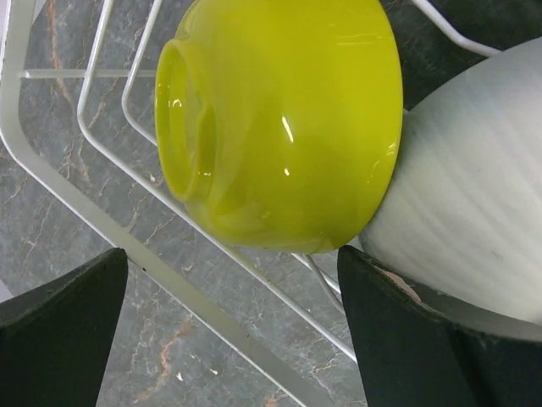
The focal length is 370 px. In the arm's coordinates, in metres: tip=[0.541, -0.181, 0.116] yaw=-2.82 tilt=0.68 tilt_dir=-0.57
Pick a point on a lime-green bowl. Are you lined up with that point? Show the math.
Lime-green bowl: at (279, 82)
Spot straight below the gripper: (302, 184)
Gap right in the picture: about 0.025 m (measured parallel to the ground, though from here the point appears left of the landing spot)
Gap up in the picture: about 0.066 m
Picture right, in the arm's axes = (cos(yaw), sin(yaw)) = (cos(-2.82), sin(-2.82)) = (-0.949, -0.316)
Picture up, in the arm's axes = (-sin(yaw), cos(yaw)) = (0.316, -0.949)
Move = gap right * picture right + gap up * picture up = 0.025 * (-0.949, -0.316) + 0.066 * (0.316, -0.949) = (-0.003, -0.071) m
Target = tip + move = (0.541, -0.181) + (-0.003, -0.071) = (0.538, -0.252) m
Length of the move = sqrt((-0.003)^2 + (-0.071)^2) = 0.071 m
Lined up (within 0.02 m)? 0.071 >= 0.02, so no
